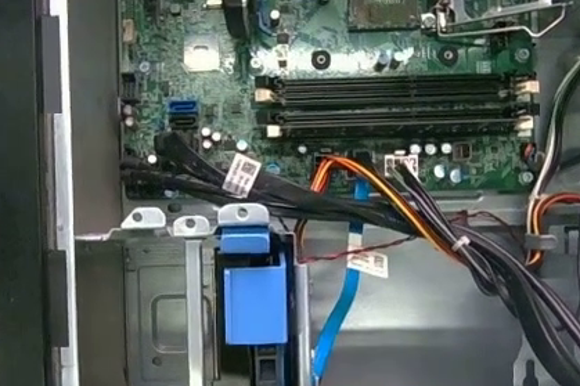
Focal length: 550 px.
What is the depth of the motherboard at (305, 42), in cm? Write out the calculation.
Actual size ≈ 24.7 cm
Endpoints: (121, 42), (532, 42)
Size in pixels = 532 − 121 = 411 px
Depth = focal length × actual size ÷ size in pixels = 550 × 24.7 ÷ 411 = 33.1 cm
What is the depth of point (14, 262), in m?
0.18
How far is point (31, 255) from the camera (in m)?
0.17
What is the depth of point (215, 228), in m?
0.19
